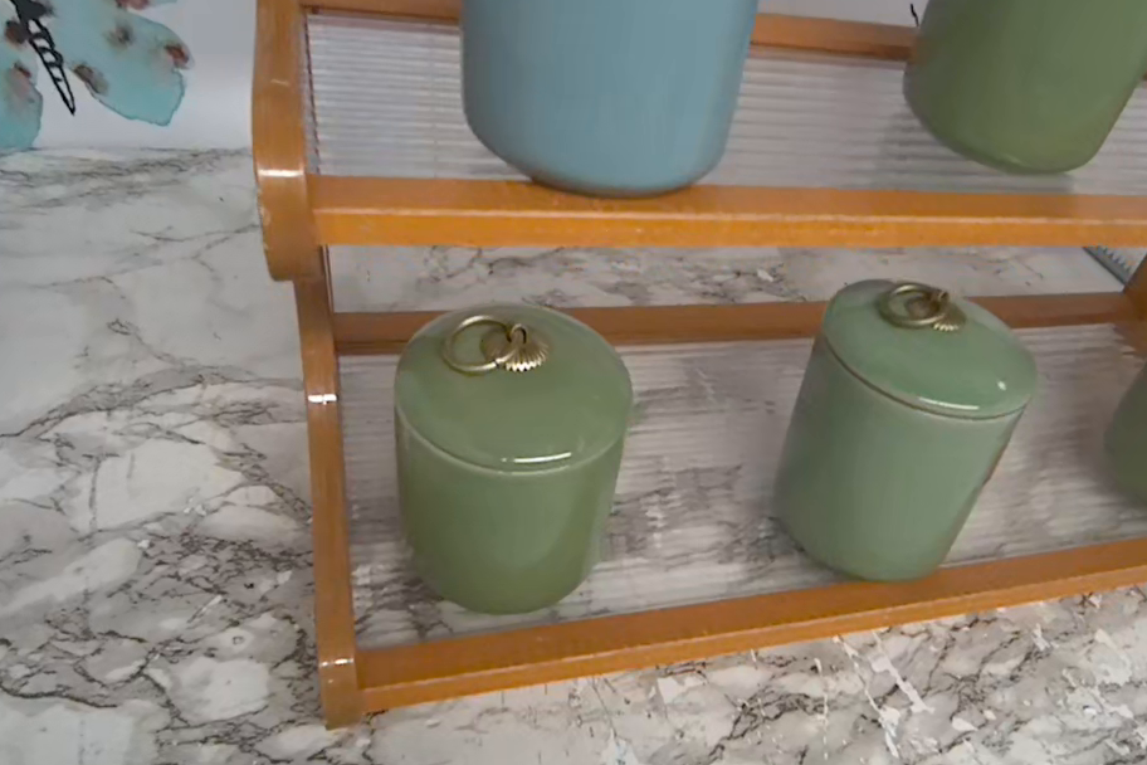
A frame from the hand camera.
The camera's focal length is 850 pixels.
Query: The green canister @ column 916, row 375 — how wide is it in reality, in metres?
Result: about 0.073 m
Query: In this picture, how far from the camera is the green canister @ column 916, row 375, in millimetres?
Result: about 286 mm
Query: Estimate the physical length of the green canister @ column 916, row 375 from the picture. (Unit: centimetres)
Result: about 10.4 cm
